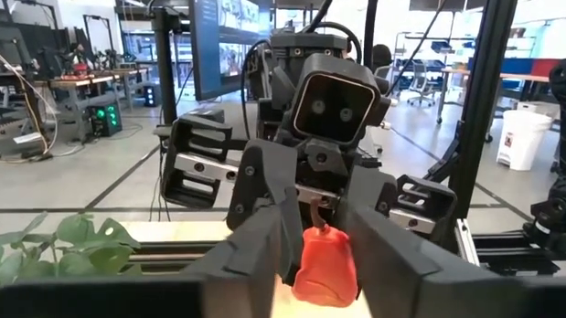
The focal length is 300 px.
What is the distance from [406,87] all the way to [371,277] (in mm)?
6084

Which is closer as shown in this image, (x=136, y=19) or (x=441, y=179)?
(x=441, y=179)

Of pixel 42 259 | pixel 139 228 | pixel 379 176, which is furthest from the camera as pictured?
pixel 139 228

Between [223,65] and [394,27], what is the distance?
4859 millimetres

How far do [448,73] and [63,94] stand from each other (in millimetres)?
5988

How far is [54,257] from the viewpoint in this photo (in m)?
0.300

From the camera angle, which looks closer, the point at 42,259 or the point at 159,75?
the point at 42,259

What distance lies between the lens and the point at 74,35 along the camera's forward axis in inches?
178.70

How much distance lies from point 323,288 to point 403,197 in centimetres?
12.7

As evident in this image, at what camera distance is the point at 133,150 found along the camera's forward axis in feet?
12.463

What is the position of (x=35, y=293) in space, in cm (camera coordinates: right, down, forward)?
(-3.0, 1.7, 3.6)

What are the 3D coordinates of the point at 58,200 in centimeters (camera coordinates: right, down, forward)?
(-196.3, 36.4, 256.0)

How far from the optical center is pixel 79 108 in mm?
4068

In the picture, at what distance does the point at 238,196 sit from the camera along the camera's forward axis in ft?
0.579

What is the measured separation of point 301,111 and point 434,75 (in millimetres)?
5864

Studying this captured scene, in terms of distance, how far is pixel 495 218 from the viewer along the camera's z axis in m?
2.418

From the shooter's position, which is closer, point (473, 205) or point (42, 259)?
point (42, 259)

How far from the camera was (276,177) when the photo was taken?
15.9 centimetres

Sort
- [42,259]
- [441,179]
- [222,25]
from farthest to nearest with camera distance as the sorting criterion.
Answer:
1. [222,25]
2. [441,179]
3. [42,259]

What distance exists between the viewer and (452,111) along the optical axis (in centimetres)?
537.6

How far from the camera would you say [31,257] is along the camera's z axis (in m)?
0.284

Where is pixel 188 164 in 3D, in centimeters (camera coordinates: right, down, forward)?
(-5.8, 0.3, 18.3)
